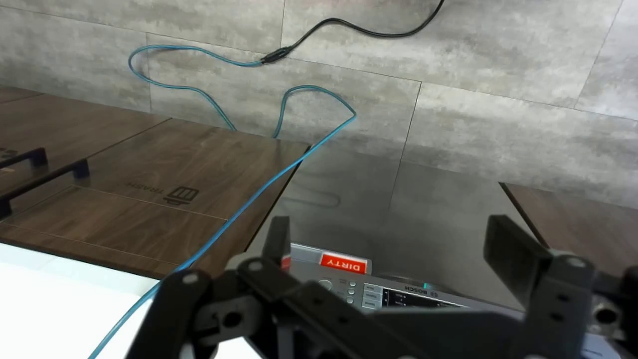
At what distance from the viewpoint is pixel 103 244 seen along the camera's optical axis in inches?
24.48

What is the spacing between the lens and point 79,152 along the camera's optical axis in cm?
91.7

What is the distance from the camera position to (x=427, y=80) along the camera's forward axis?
3.602ft

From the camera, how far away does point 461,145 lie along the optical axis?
1162 millimetres

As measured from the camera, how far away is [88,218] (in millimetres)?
682

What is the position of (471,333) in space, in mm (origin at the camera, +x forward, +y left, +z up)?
(88, -36, -37)

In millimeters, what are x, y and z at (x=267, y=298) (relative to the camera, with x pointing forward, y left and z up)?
(99, 15, -32)

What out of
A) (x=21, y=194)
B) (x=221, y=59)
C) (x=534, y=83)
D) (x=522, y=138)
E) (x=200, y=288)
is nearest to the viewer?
(x=200, y=288)

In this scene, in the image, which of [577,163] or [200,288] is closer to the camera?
[200,288]

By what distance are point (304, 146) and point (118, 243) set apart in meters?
0.643

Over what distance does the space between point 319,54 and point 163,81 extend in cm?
56.7

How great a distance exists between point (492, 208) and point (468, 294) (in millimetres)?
362

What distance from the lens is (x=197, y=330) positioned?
94 millimetres

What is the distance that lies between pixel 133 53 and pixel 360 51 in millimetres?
780

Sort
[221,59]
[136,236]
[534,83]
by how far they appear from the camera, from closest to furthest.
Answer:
1. [136,236]
2. [534,83]
3. [221,59]

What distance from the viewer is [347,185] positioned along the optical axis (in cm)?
92.2

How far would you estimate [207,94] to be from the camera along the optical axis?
1.268m

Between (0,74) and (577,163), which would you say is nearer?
(577,163)

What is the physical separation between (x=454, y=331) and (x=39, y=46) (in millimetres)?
1685

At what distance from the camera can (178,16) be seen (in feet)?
3.855

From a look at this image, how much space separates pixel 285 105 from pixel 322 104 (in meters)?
0.127

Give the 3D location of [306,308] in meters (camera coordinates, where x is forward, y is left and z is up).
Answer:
(0.088, 0.004, -0.031)

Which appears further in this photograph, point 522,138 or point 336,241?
point 522,138
